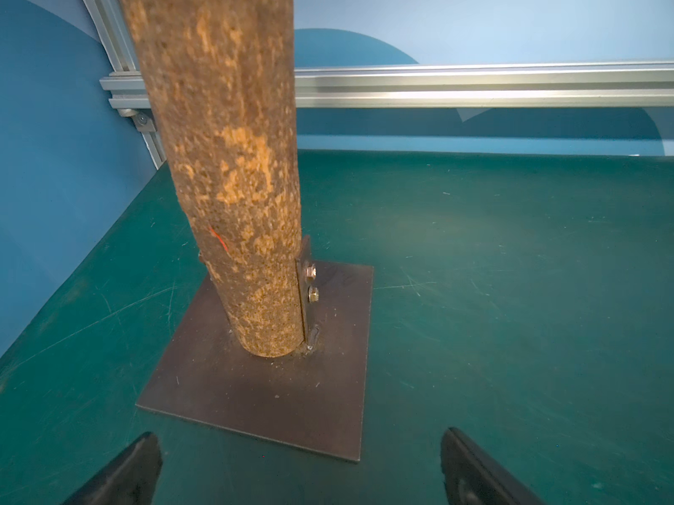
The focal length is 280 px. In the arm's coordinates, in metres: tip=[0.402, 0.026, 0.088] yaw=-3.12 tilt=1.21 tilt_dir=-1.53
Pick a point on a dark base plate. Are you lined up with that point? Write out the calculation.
Dark base plate: pixel (292, 400)
Where the gripper would land if lowered straight down: (308, 468)
Gap right in the image ≈ -0.009 m
Gap up in the image ≈ 0.032 m
Image right, in the arm's axes = (cos(yaw), sin(yaw)) = (cos(-3.12), sin(-3.12)) = (-1.000, -0.022)
Image up, in the arm's axes = (-sin(yaw), cos(yaw)) = (0.022, -1.000)
Move = gap right * image right + gap up * image up = -0.009 * (-1.000, -0.022) + 0.032 * (0.022, -1.000) = (0.010, -0.032) m
New position = tip + move = (0.402, 0.026) + (0.010, -0.032) = (0.412, -0.006) m
Length of the move = sqrt(0.010^2 + (-0.032)^2) = 0.034 m
Lined up (within 0.02 m)? 0.034 >= 0.02, so no
